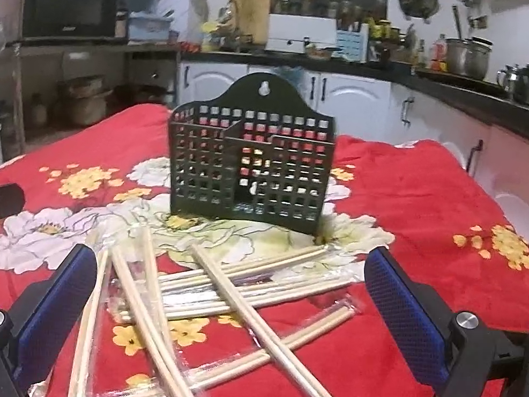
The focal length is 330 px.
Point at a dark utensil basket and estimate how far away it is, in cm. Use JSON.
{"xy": [250, 151], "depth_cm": 34.4}
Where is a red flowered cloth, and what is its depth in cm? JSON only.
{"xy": [455, 243], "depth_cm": 30.0}
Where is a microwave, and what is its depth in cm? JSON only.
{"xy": [42, 6], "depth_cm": 90.4}
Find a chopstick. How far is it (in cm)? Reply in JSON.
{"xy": [164, 357], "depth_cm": 16.8}
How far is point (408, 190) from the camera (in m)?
0.450
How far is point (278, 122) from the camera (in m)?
0.392
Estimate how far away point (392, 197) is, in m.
0.428
